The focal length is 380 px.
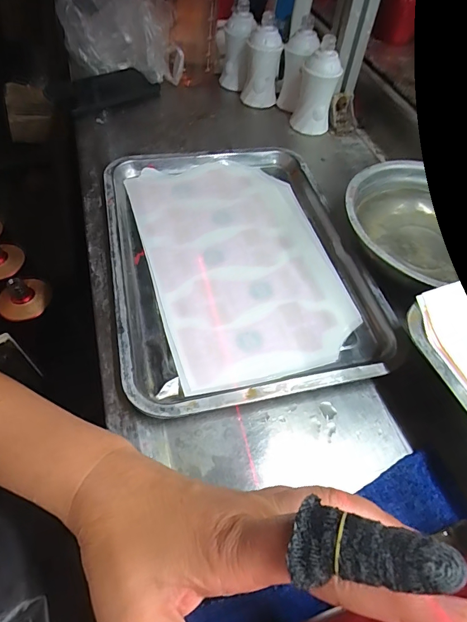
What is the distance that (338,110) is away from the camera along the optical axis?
61.4 centimetres

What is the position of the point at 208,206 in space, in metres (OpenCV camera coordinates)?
(-0.029, -0.123, 0.455)

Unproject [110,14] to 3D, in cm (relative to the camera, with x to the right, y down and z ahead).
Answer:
(-18.7, -45.2, 58.6)

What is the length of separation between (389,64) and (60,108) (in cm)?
61.6

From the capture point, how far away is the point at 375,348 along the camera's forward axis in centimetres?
36.5

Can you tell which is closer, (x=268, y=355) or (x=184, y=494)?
(x=184, y=494)

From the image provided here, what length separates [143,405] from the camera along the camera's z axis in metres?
0.29

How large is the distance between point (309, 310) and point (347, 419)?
111 mm

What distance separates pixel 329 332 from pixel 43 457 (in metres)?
0.26

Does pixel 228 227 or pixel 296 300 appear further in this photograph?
pixel 228 227

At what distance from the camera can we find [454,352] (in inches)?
12.35

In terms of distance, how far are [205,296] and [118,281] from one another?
85mm

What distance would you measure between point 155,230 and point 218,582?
13.87 inches

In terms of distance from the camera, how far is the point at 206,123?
56.7cm

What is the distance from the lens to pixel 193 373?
0.33 meters

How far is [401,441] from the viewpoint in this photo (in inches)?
12.62

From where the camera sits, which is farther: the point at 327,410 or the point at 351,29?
the point at 351,29

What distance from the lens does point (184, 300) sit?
38.0 cm

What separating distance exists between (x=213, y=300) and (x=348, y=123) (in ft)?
1.35

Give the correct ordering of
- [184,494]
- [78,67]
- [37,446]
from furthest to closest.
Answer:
1. [78,67]
2. [37,446]
3. [184,494]

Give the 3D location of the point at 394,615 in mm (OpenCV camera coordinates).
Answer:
(61, 115, 145)

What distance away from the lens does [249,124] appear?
23.25 inches

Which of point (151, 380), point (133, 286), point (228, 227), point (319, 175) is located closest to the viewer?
point (151, 380)
